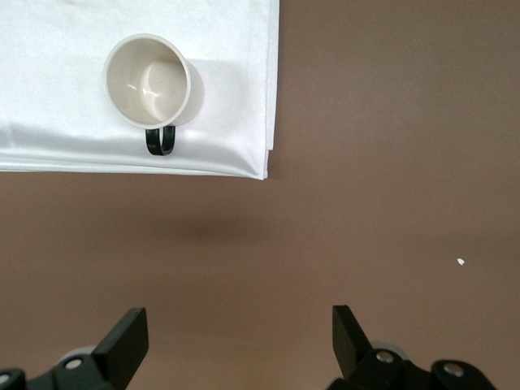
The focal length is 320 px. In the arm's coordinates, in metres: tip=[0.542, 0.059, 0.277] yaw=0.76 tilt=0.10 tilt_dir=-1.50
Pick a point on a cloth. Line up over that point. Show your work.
Cloth: at (60, 125)
Going straight down, the gripper lands at: (265, 200)
Error right in the image ~ -0.276 m
Error up in the image ~ 0.106 m
Image right, in the arm's axes = (cos(yaw), sin(yaw)) = (cos(0.76), sin(0.76)) = (0.725, 0.689)
Image up, in the arm's axes = (-sin(yaw), cos(yaw)) = (-0.689, 0.725)
Move = error right * image right + error up * image up = -0.276 * (0.725, 0.689) + 0.106 * (-0.689, 0.725) = (-0.273, -0.113) m
Target = tip + move = (0.542, 0.059) + (-0.273, -0.113) = (0.269, -0.054) m
Distance to move = sqrt((-0.273)**2 + (-0.113)**2) = 0.295 m
Lined up to begin with (within 0.02 m)? 0.295 >= 0.02, so no
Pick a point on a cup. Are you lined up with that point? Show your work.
Cup: at (154, 88)
Going straight down, the gripper lands at: (265, 200)
Error right in the image ~ -0.143 m
Error up in the image ~ 0.150 m
Image right, in the arm's axes = (cos(yaw), sin(yaw)) = (cos(0.76), sin(0.76)) = (0.725, 0.689)
Image up, in the arm's axes = (-sin(yaw), cos(yaw)) = (-0.689, 0.725)
Move = error right * image right + error up * image up = -0.143 * (0.725, 0.689) + 0.150 * (-0.689, 0.725) = (-0.207, 0.010) m
Target = tip + move = (0.542, 0.059) + (-0.207, 0.010) = (0.335, 0.069) m
Distance to move = sqrt((-0.207)**2 + 0.010**2) = 0.207 m
Lined up (within 0.02 m)? 0.207 >= 0.02, so no
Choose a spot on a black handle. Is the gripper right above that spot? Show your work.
Black handle: at (158, 149)
Going straight down, the gripper lands at: (265, 200)
Error right in the image ~ -0.124 m
Error up in the image ~ 0.073 m
Image right, in the arm's axes = (cos(yaw), sin(yaw)) = (cos(0.76), sin(0.76)) = (0.725, 0.689)
Image up, in the arm's axes = (-sin(yaw), cos(yaw)) = (-0.689, 0.725)
Move = error right * image right + error up * image up = -0.124 * (0.725, 0.689) + 0.073 * (-0.689, 0.725) = (-0.140, -0.033) m
Target = tip + move = (0.542, 0.059) + (-0.140, -0.033) = (0.402, 0.026) m
Distance to move = sqrt((-0.140)**2 + (-0.033)**2) = 0.144 m
Lined up (within 0.02 m)? 0.144 >= 0.02, so no
